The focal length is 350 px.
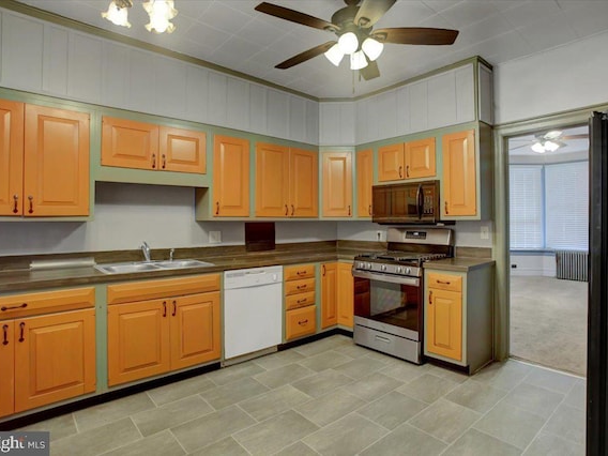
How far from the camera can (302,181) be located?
4.18 metres

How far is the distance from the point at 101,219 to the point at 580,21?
4.18 meters

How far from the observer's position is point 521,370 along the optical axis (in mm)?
3111

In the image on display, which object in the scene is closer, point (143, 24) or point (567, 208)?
point (143, 24)

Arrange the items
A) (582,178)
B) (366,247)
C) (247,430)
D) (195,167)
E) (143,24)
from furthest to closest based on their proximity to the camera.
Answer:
(582,178), (366,247), (195,167), (143,24), (247,430)

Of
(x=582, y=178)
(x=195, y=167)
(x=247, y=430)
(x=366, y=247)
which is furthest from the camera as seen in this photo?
(x=582, y=178)

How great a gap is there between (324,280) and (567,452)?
97.4 inches

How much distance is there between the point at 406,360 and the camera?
332 centimetres

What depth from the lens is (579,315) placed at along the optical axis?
4.81m

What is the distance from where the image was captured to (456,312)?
3041 mm

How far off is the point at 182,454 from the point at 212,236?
2132 mm

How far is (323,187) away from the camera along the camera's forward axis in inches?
171

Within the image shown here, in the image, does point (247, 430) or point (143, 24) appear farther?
point (143, 24)

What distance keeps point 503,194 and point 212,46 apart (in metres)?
3.03

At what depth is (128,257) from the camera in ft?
10.7

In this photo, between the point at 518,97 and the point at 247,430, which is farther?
the point at 518,97

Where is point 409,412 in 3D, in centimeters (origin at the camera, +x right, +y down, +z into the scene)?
(74, 129, 244)

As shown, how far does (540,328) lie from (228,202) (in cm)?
405

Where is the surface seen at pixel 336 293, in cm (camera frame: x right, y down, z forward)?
(38, 77, 411)

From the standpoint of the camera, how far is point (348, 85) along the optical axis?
13.0ft

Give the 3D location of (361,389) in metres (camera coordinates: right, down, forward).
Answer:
(0.46, 1.28, 2.80)

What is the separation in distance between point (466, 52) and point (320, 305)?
289cm

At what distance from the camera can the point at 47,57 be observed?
8.69 ft
